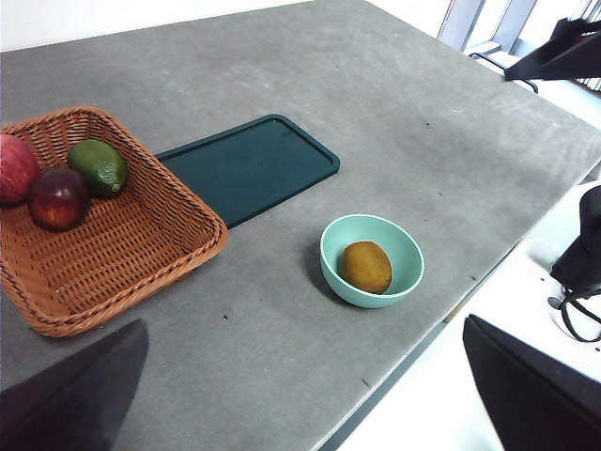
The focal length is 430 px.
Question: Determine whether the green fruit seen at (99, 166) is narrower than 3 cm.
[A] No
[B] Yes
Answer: A

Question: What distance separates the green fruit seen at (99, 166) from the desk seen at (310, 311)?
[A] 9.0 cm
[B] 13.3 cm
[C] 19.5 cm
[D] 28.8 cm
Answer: D

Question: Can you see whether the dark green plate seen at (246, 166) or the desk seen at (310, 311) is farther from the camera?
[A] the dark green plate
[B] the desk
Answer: A

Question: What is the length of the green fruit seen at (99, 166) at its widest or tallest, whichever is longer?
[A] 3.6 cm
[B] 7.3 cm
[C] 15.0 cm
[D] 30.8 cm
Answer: B

